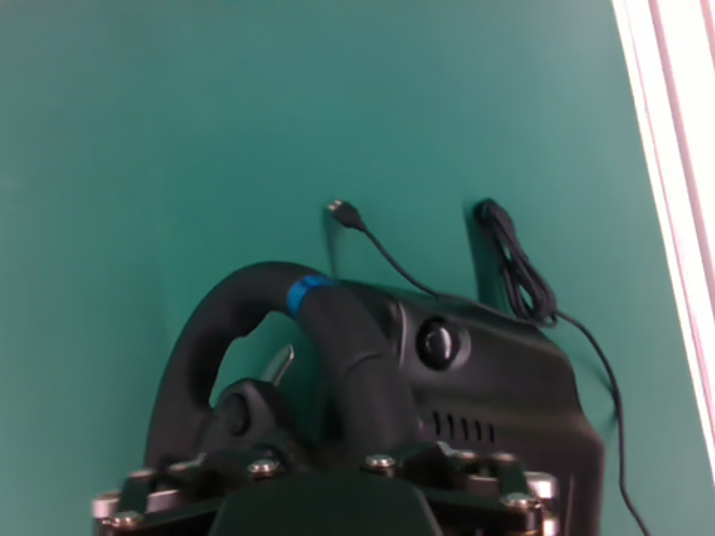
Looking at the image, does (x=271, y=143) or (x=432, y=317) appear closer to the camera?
(x=432, y=317)

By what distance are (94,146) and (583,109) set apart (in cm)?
39.4

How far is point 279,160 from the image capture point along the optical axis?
543 millimetres

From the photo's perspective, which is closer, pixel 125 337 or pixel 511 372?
pixel 511 372

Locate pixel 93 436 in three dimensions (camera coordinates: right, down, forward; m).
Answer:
(-0.212, 0.135, 0.530)

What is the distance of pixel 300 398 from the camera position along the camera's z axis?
20.05 inches

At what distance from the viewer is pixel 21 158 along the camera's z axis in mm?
544

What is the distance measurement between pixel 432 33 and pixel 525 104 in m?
0.094

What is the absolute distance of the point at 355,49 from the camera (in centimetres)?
54.9

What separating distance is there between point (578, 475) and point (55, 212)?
1.442 feet

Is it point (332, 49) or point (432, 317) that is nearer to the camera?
point (432, 317)

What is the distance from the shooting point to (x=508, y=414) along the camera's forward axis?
1.383ft

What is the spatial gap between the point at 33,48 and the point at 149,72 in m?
0.100

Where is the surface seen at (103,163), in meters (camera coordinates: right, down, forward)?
(-0.207, -0.086, 0.543)

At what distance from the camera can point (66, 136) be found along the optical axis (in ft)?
1.787

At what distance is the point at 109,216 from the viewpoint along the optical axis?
0.540m

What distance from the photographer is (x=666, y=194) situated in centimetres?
54.6

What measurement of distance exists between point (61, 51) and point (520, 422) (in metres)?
0.459

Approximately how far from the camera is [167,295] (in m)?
0.536

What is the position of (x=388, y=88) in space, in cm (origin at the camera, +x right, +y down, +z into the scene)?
(2.4, -14.5, 54.7)

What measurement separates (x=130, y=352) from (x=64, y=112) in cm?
20.4
